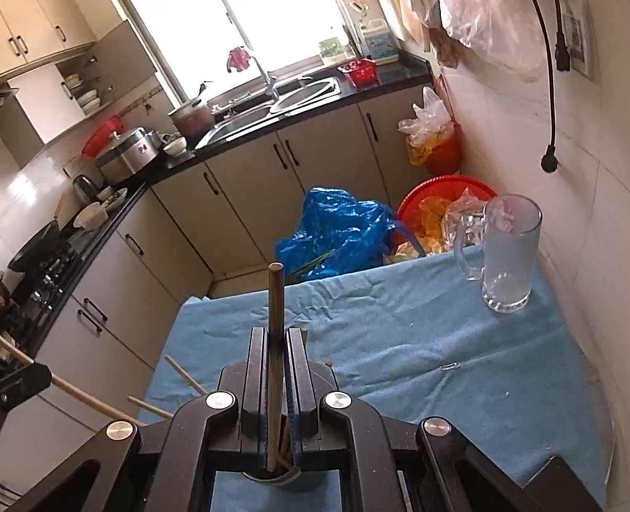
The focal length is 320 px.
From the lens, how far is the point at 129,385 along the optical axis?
1.075 metres

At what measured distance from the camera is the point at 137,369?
1.149 m

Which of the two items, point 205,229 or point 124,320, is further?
point 205,229

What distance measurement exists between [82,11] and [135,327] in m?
1.973

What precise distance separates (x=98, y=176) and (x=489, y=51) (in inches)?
81.57

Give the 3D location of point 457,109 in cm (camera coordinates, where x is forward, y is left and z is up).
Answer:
(96.4, -51.7, 50.2)

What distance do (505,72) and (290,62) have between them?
1429 millimetres

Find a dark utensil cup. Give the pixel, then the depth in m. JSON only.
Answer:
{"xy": [284, 480], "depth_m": 0.267}

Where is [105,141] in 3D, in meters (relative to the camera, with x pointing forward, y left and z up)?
(1.493, 1.199, 0.677)

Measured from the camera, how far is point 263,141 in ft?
4.354

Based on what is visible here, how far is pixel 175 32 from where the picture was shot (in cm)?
146.1

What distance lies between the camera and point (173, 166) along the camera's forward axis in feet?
4.639

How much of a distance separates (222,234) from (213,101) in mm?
874

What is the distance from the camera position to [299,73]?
1.645 m

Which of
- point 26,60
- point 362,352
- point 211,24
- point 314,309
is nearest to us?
point 362,352

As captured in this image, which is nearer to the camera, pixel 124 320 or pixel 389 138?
pixel 124 320

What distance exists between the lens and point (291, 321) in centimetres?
54.3

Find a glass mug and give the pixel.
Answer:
(506,258)

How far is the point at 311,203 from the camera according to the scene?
96.2cm
